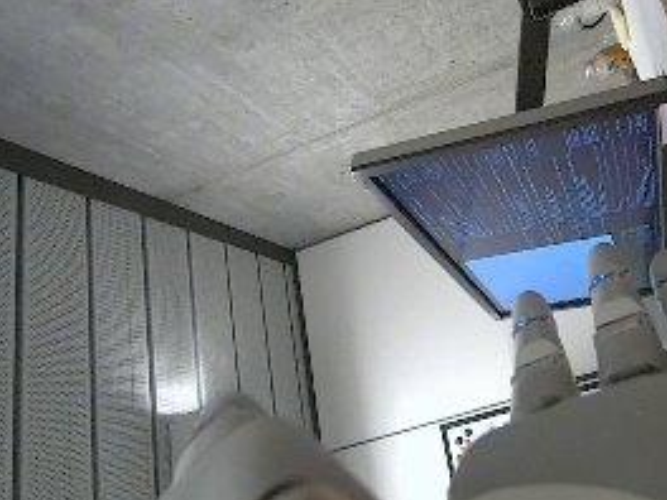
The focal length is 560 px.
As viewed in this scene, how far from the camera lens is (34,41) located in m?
1.441

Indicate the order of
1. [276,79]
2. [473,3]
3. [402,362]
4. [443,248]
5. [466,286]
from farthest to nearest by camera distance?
[402,362], [276,79], [473,3], [466,286], [443,248]

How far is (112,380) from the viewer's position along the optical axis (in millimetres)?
1803

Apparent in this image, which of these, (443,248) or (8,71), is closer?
(443,248)

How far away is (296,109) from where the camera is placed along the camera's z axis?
175.0 centimetres

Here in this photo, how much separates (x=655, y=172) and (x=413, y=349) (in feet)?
5.923

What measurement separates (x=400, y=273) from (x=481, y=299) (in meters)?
1.416

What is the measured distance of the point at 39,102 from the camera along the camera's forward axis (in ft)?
5.361

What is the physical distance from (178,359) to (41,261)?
485 mm

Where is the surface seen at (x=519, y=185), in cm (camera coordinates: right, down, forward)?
(23.2, -7.4, 66.5)

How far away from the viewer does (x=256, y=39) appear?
57.83 inches

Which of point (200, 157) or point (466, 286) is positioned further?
point (200, 157)

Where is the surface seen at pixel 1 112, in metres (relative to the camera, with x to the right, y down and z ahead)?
(-0.796, -0.323, 1.665)

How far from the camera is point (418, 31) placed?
1.474 metres

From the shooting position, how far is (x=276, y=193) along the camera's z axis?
7.269 feet

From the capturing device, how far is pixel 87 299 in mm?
1822

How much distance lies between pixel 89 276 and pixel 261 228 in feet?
2.529

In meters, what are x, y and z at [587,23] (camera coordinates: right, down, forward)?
(0.622, -0.516, 1.262)

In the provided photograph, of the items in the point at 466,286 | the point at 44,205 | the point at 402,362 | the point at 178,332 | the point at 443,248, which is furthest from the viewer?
the point at 402,362

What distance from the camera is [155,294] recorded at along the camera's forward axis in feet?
6.624

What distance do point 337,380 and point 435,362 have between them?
0.453 meters

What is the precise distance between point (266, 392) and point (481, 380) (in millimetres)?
836
